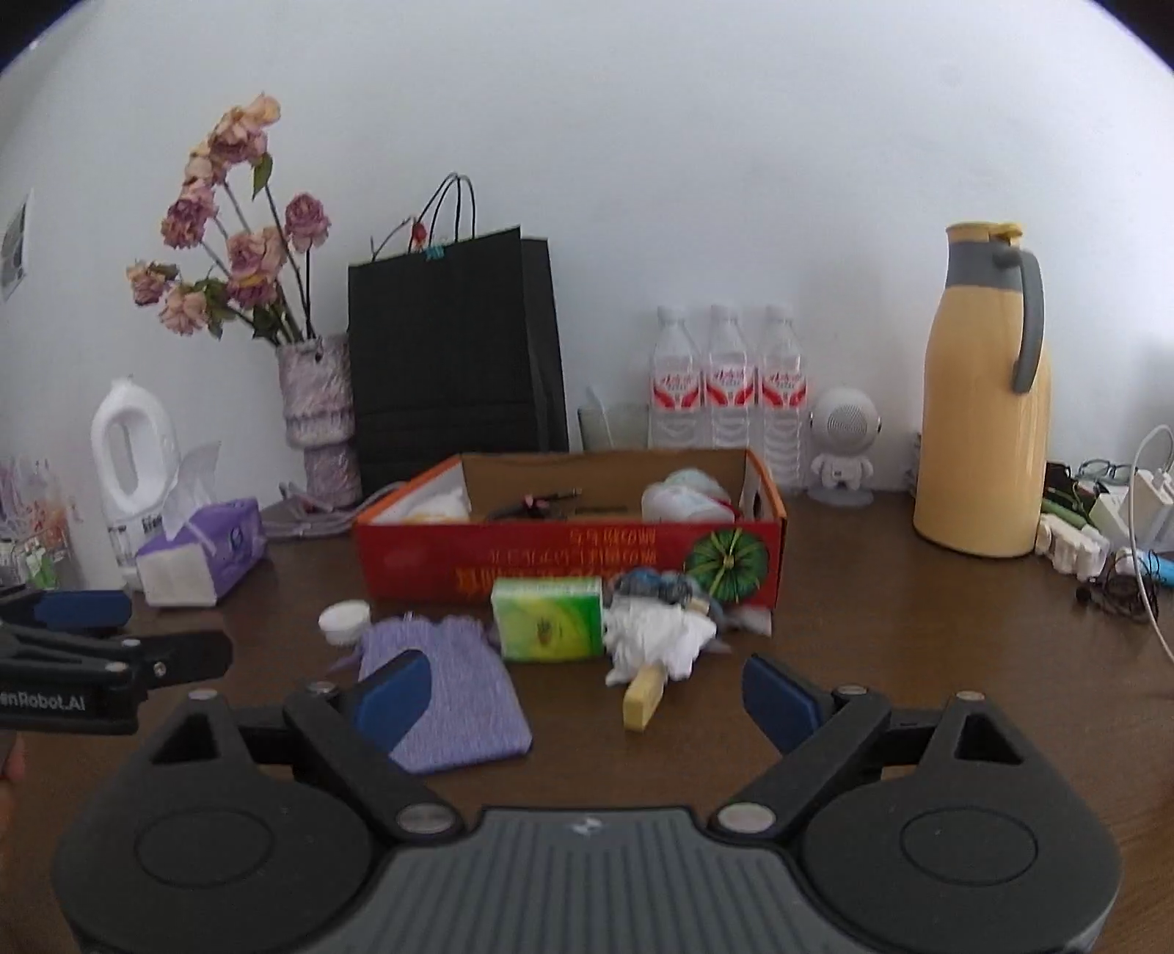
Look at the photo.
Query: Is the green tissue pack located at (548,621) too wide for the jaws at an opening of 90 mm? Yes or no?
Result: No
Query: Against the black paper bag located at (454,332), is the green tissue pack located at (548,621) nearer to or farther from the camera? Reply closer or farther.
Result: Closer
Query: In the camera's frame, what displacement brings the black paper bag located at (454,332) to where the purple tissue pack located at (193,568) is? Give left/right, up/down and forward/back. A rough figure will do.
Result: Left: 217 mm, down: 260 mm, back: 169 mm
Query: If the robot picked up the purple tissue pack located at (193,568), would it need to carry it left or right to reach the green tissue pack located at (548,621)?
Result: Right
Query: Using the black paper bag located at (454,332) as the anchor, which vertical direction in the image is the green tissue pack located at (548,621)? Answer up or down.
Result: Down
